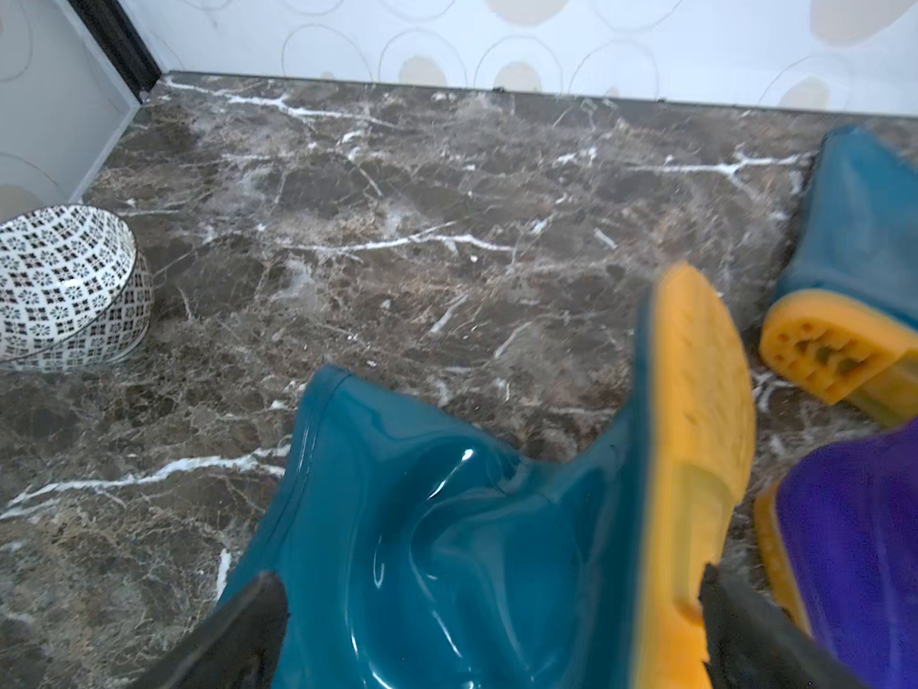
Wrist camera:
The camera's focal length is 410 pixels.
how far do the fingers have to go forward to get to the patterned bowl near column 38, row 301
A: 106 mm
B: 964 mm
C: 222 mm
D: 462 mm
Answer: C
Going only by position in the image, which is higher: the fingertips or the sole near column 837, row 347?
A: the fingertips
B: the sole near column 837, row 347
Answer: B
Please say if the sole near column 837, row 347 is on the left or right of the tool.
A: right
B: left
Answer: A
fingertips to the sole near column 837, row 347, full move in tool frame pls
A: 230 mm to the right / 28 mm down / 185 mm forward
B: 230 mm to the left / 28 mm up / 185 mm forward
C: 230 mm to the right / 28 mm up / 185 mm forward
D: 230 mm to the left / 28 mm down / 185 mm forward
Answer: A
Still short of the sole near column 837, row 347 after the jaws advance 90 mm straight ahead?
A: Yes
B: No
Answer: A
